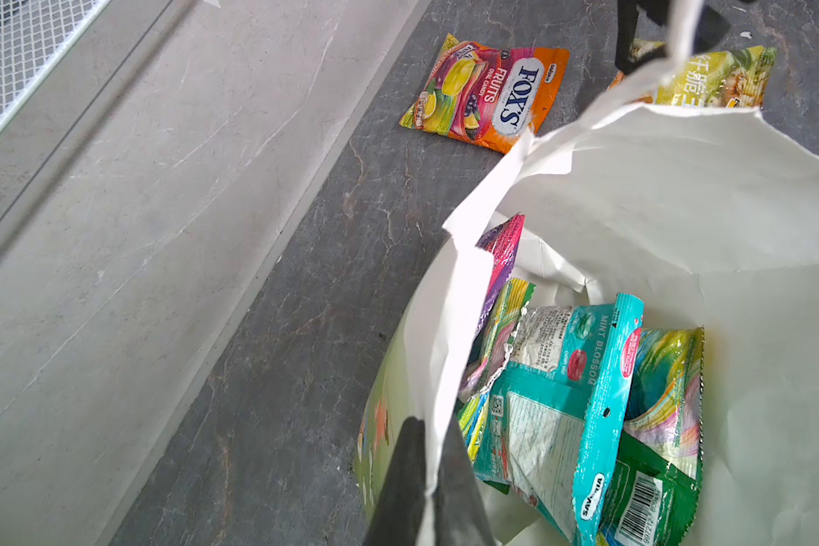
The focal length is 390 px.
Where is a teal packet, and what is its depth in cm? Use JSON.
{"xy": [562, 388], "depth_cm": 22.3}
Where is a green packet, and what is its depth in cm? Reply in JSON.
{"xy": [656, 481], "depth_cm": 20.5}
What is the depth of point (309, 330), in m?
0.428
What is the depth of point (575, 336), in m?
0.231
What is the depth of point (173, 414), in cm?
44.4
